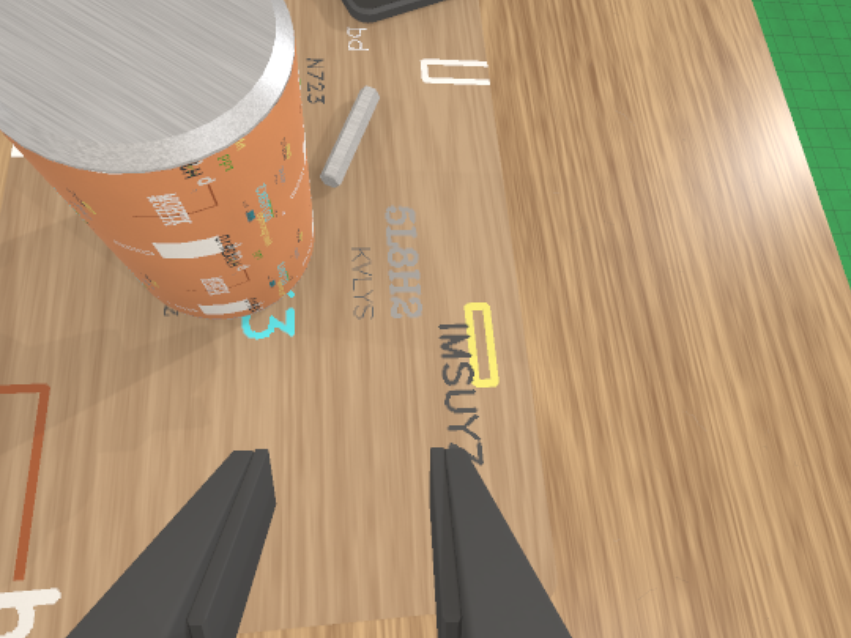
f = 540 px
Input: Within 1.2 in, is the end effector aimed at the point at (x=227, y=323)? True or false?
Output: false
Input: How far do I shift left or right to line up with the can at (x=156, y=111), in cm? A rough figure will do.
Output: Something like 4 cm left.
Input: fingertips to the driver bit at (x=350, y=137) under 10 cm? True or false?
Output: false
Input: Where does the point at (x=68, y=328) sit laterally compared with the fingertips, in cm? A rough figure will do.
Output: I'd say 12 cm left.
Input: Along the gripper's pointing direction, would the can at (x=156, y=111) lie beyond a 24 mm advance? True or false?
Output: true
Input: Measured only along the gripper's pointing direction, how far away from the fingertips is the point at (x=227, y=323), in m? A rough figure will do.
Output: Approx. 0.12 m.
